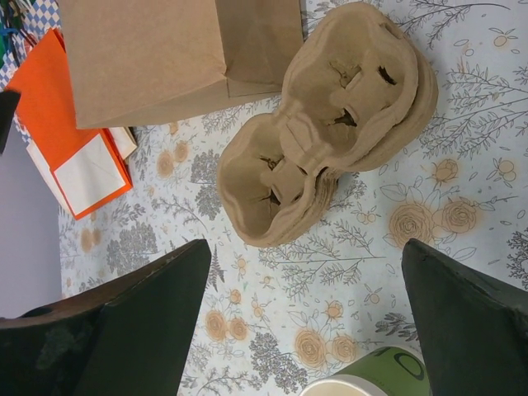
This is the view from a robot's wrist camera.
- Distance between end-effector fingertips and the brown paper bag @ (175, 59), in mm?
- Measured at the fingertips, my distance to the brown paper bag is 241 mm.
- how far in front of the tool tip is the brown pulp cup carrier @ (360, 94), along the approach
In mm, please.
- The approach depth from the fingertips to the brown pulp cup carrier is about 178 mm.
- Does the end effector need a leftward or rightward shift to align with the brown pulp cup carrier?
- In the photo, the brown pulp cup carrier is found to the right of the gripper.
